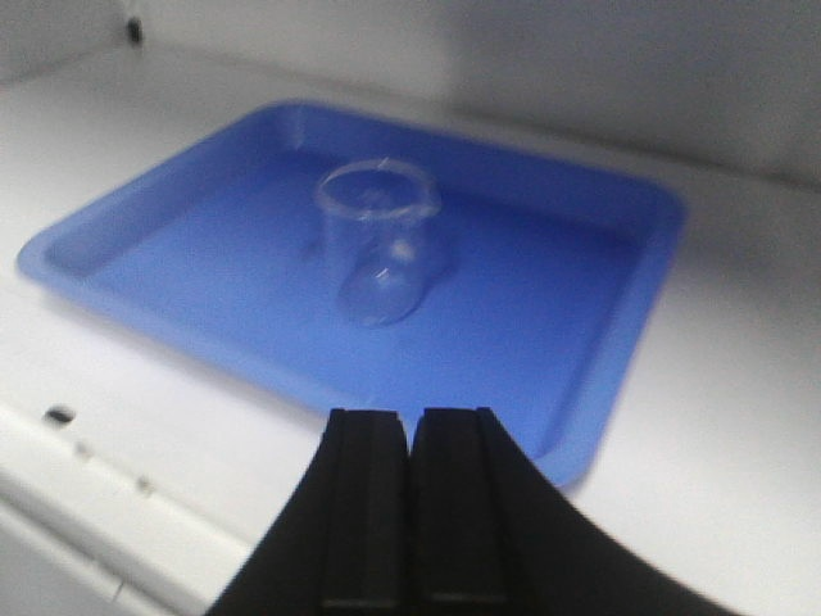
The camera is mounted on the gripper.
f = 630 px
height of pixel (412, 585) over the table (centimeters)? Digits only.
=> 17.4
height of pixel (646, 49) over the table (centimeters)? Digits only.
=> 8.2
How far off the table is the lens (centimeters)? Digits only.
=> 24.4
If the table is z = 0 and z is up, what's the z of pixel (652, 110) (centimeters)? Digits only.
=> 3.7
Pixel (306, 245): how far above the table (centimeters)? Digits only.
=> 0.0
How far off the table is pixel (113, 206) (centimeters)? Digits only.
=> 3.0
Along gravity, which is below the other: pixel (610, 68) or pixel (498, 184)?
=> pixel (498, 184)
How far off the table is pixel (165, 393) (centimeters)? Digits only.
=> 0.0
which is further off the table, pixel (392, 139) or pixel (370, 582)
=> pixel (370, 582)
